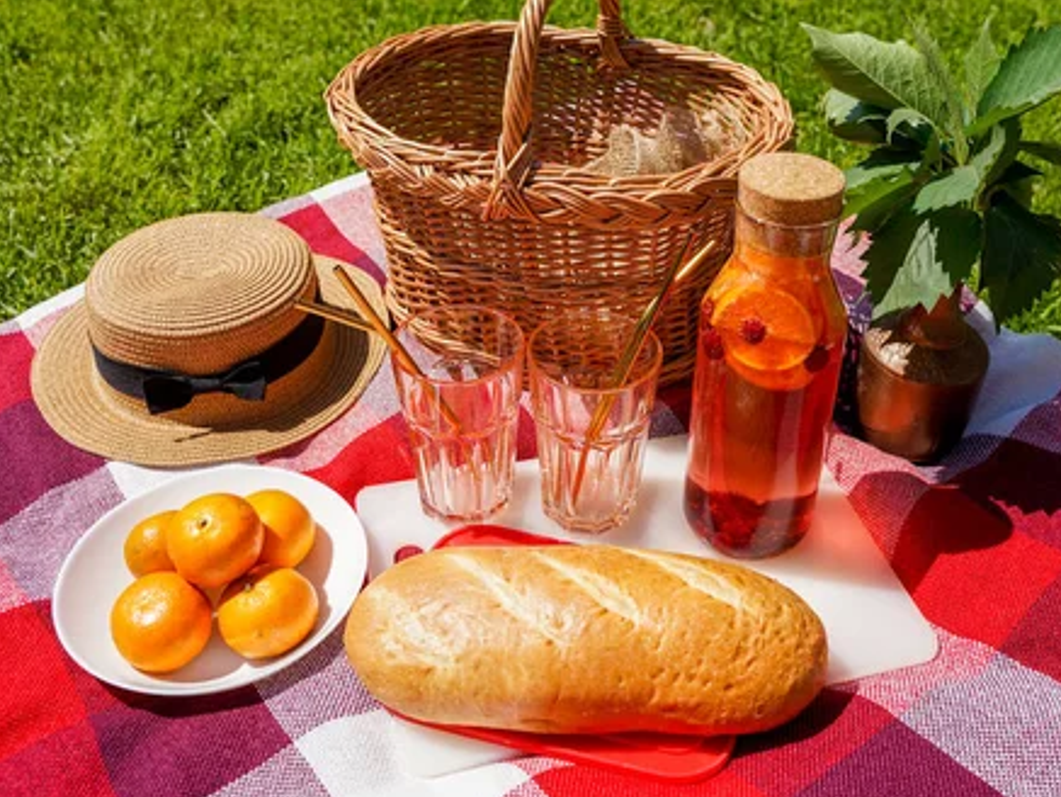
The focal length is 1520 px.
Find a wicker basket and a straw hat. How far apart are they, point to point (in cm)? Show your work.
Wicker basket: pixel (530, 147), depth ~ 104.0 cm
Straw hat: pixel (202, 346), depth ~ 110.3 cm
Gap across the image ~ 27.7 cm
Depth gap = 110.3 - 104.0 = 6.3 cm
Straight-line distance = sqrt(gap across the image**2 + depth gap**2) = sqrt(27.7**2 + 6.3**2) = 28.4 cm
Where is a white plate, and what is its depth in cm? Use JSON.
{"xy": [217, 659], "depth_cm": 96.1}
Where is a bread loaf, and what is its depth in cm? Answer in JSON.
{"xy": [583, 642], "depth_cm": 88.6}
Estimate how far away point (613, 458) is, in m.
1.027
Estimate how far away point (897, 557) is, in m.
1.053
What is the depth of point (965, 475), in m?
1.112
